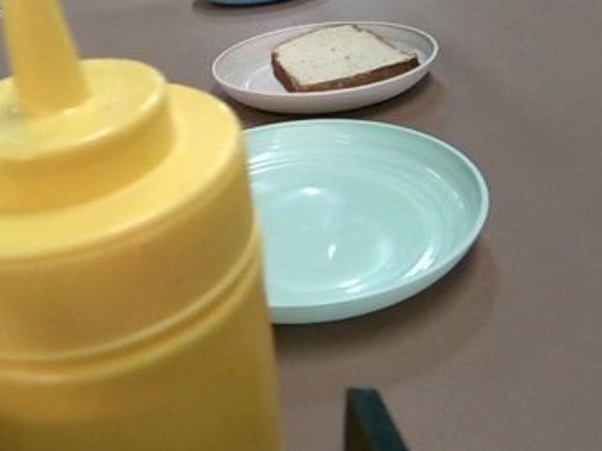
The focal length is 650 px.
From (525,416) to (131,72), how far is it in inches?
8.50

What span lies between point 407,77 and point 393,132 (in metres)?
0.109

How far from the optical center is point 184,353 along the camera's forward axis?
102 mm

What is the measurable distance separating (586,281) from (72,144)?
293 millimetres

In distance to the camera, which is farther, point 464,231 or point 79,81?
point 464,231

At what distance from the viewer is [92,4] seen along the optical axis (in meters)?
0.997

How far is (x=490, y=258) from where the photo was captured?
34.8 cm

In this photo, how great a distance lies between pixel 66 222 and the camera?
88 mm

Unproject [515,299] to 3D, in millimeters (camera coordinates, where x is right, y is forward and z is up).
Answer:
(99, 319, -34)

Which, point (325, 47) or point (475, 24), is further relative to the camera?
point (475, 24)

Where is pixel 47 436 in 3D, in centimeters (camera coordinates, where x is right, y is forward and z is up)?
(-4.1, 10.3, -3.4)

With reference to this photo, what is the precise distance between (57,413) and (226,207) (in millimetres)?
41

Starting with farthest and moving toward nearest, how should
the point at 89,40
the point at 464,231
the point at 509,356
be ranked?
1. the point at 89,40
2. the point at 464,231
3. the point at 509,356

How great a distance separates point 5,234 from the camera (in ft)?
0.285

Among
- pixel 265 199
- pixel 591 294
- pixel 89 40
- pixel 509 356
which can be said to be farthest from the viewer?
pixel 89 40

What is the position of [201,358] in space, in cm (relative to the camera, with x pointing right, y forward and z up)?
(-1.6, 10.5, -2.1)

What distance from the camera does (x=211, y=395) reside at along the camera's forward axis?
0.111 m

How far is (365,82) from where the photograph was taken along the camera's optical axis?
0.540 meters

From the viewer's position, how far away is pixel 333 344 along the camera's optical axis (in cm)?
30.1

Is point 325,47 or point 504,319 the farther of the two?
point 325,47

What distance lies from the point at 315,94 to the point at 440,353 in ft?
0.861

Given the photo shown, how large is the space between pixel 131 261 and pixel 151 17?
2.818ft

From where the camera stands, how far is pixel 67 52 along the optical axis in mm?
96
